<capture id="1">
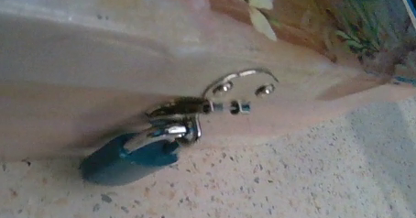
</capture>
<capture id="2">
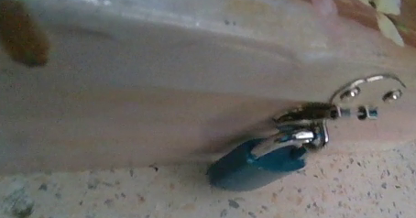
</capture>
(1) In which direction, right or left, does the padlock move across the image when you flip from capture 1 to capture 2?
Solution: right
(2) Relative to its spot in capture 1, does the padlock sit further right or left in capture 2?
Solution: right
